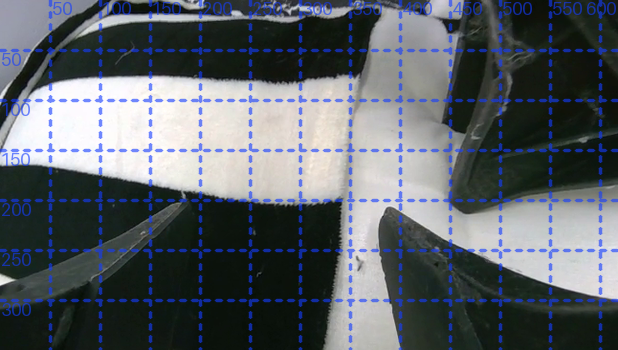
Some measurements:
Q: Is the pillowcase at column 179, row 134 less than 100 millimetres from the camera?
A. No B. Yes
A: A
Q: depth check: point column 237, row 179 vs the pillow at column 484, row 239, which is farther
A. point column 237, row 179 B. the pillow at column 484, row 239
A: A
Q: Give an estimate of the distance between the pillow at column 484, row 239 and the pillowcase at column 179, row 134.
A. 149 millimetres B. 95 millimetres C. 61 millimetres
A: A
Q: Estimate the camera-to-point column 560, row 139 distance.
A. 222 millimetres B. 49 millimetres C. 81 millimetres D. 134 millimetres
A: D
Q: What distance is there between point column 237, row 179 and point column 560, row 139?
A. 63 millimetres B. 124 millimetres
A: B
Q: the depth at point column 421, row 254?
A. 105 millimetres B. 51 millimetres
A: A
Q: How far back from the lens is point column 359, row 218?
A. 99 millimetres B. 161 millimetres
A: B
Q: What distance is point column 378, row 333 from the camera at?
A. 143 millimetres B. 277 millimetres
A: A
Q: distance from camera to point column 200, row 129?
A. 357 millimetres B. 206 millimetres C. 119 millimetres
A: B
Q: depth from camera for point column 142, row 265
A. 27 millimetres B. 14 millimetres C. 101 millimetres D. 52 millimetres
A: C
